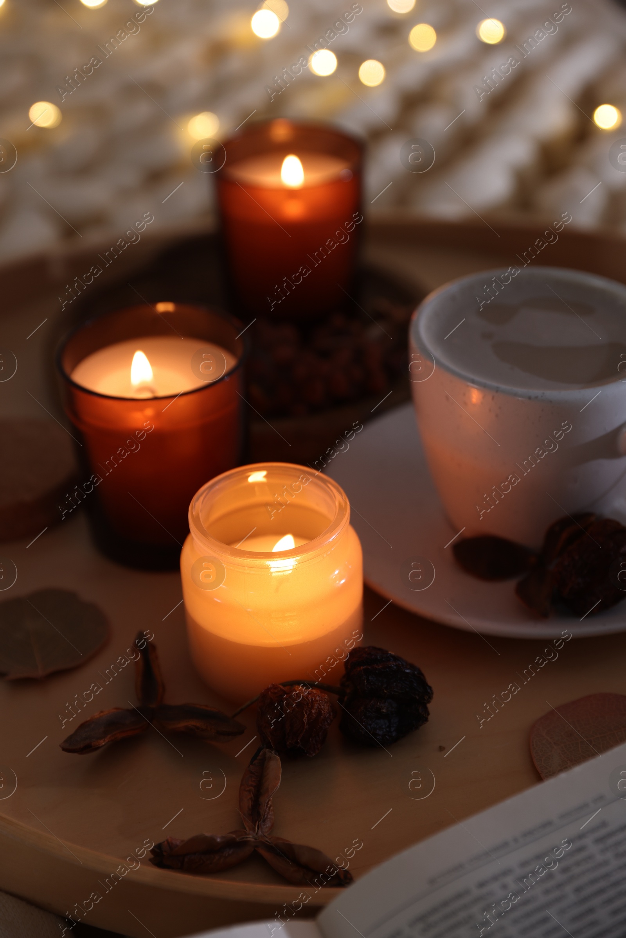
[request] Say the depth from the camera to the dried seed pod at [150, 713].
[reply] Around 45.5 cm
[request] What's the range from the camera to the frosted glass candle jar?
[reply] Around 44.0 cm
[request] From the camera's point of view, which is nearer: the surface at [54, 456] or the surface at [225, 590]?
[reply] The surface at [225, 590]
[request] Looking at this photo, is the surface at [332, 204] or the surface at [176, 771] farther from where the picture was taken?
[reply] The surface at [332, 204]
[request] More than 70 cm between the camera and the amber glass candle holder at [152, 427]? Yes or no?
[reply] No
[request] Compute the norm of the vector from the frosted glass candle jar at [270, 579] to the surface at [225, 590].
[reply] Around 1.6 cm
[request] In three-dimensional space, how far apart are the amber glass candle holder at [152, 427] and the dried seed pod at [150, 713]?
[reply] Around 10.4 cm
